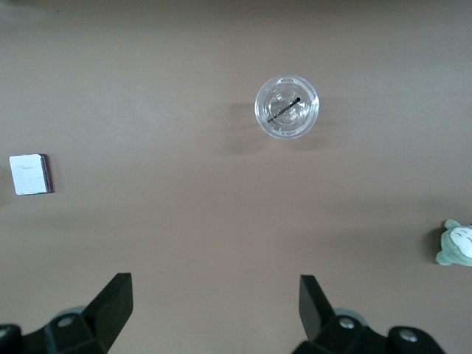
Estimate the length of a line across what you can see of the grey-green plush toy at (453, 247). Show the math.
True size ≈ 8.2 cm
Endpoints: (453, 263), (455, 221)
Size in pixels = √((455 − 453)² + (263 − 221)²) = 42 px
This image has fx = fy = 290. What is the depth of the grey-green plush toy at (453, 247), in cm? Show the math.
Distance from the camera = focal length × true size ÷ size in pixels = 290 × 8.2 ÷ 42 = 56.6 cm
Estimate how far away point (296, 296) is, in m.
0.625
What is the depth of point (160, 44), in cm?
57.7
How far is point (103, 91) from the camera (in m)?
0.597
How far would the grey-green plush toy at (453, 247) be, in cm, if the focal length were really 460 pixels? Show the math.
Distance from the camera = focal length × true size ÷ size in pixels = 460 × 8.2 ÷ 42 = 89.8 cm
